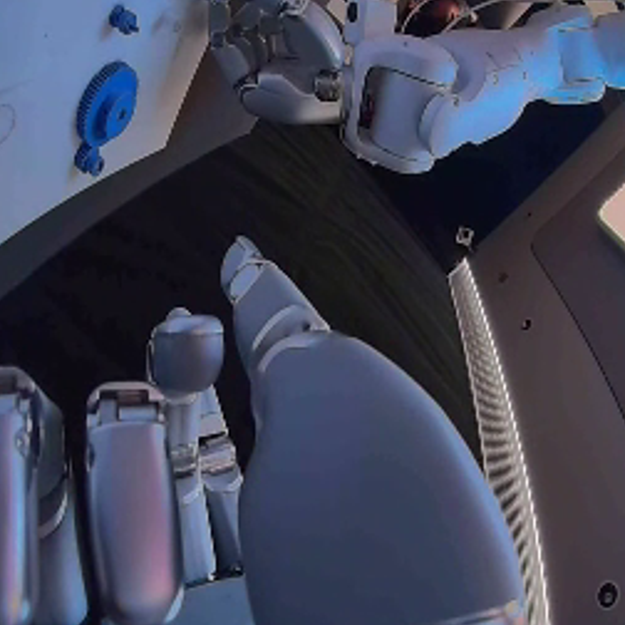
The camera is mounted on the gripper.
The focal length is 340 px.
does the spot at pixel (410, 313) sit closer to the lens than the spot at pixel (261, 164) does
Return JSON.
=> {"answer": false}
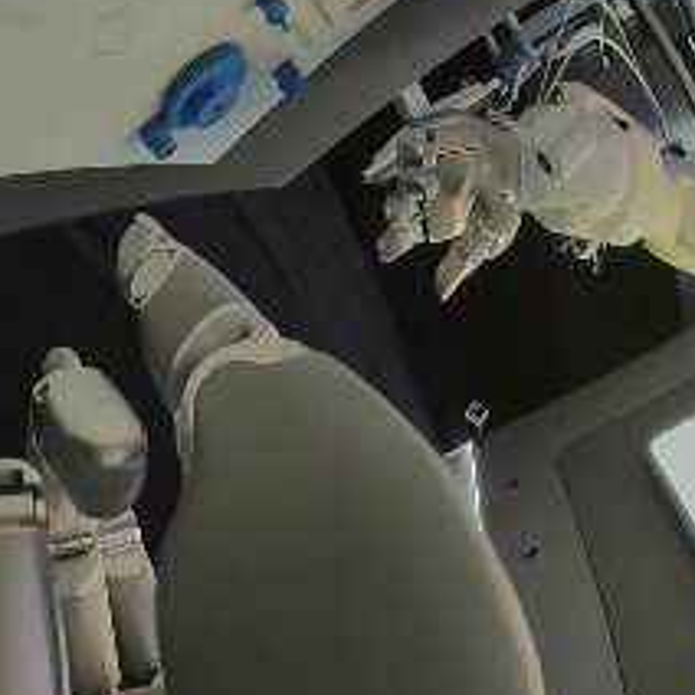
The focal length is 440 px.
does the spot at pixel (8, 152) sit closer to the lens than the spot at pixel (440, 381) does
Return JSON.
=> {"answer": true}
